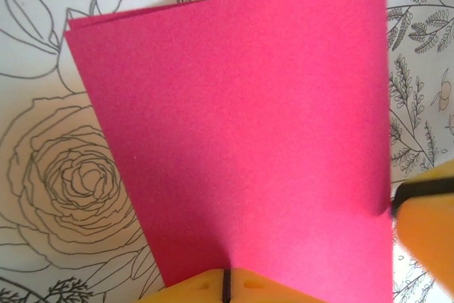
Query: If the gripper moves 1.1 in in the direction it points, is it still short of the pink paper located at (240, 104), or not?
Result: No.
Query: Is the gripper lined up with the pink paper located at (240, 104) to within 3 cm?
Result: No.
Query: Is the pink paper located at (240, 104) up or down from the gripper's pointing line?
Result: Up.
